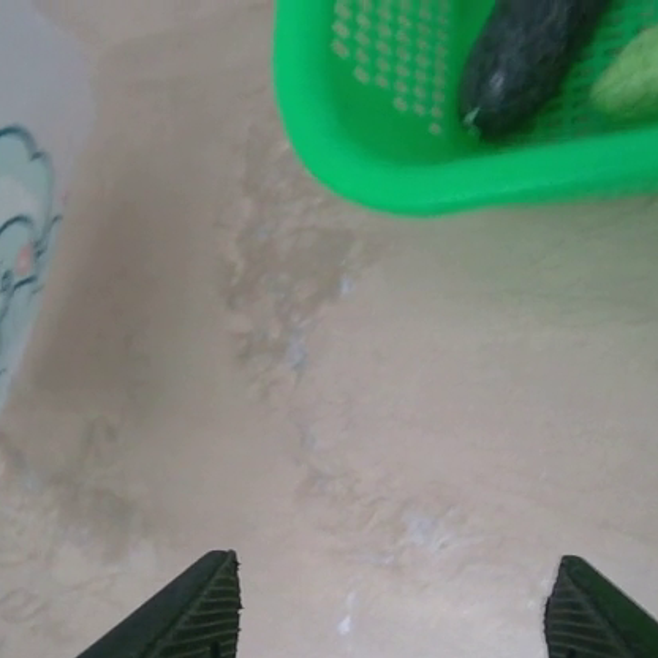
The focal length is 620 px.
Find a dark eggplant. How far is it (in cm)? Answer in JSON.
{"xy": [522, 56], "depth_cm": 23.6}
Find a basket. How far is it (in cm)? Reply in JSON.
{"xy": [367, 70], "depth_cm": 23.5}
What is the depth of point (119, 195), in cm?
39.7
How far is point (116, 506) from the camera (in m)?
0.364
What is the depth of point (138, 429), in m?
0.363
